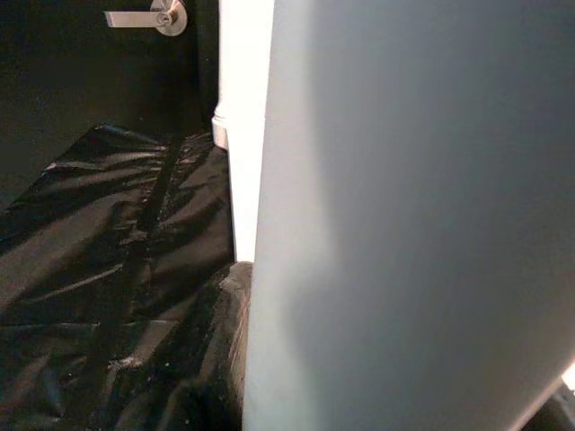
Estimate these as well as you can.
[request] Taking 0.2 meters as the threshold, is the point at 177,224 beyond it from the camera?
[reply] yep
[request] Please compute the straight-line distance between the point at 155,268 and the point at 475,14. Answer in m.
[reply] 0.32 meters
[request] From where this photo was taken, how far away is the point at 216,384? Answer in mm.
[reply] 63 millimeters
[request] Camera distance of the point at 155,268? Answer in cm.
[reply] 32 centimeters
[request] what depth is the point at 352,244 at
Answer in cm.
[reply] 5 centimeters
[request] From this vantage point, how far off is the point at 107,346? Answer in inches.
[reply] 10 inches
